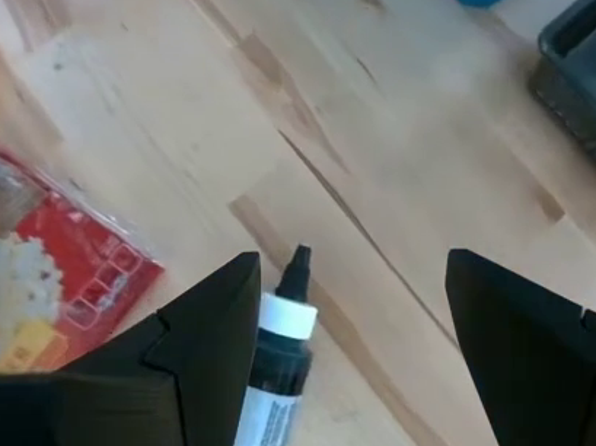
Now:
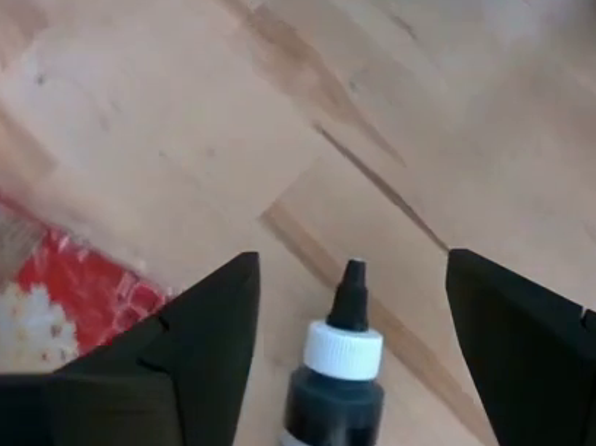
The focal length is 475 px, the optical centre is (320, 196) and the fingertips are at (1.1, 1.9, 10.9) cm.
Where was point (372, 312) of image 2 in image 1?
[310, 288]
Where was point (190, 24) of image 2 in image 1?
[191, 41]
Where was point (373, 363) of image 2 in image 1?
[309, 327]
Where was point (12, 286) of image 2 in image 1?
[12, 235]
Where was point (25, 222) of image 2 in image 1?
[29, 183]
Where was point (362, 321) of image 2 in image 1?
[302, 294]
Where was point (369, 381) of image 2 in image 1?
[304, 340]
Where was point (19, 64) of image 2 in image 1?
[41, 52]
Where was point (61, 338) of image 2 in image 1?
[49, 283]
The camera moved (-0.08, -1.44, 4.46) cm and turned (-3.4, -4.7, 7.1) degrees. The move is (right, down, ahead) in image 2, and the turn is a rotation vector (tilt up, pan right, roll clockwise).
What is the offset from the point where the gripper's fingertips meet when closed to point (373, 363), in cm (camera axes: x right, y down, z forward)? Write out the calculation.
Same point in image 1: (309, 327)
Lens distortion: small
With the camera's turn undone = (309, 327) rotated by (3.4, 4.7, -7.1) degrees = (362, 295)
Parallax in y = 295 − 363 = -68 px
Pixels from centre = 295 − 196 = 99 px
Depth = (focal length × move down − pixels from centre × move ahead) / parallax = (475 × (-1.44) − 99 × 4.46) / (-68) = (-684 − 441.54) / (-68) = -1125.54 / (-68) = 16.6 cm
Right of the camera = (x − centre x) × depth / focal length = (373 − 320) × 16.6 / 475 = 1.9 cm
Down from the camera = (y − centre y) × depth / focal length = (363 − 196) × 16.6 / 475 = 5.8 cm
Offset = (right, down, depth) − fingertips = (1.9, 5.8, 16.6) − (1.1, 1.9, 10.9) = (0.8, 3.9, 5.7) cm
Is that point where the fingertips would close? no
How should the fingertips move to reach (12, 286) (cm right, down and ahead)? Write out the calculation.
Same point in image 1: (12, 235)
Lens distortion: small
With the camera's turn undone = (12, 235) rotated by (3.4, 4.7, -7.1) degrees = (71, 239)
Parallax in x = 71 − 12 = 59 px
Pixels from centre = 71 − 320 = -249 px
Depth = (focal length × move right − pixels from centre × move ahead) / parallax = (475 × (-0.08) − (-249) × 4.46) / 59 = (-38 − (-1110.54)) / 59 = 1072.54 / 59 = 18.2 cm
Right of the camera ≈ -12.0 cm
Down from the camera ≈ 3.5 cm
Offset = (right, down, depth) − fingertips = (-12.0, 3.5, 18.2) − (1.1, 1.9, 10.9) = (-13.1, 1.6, 7.3) cm
Is that point where the fingertips would close? no
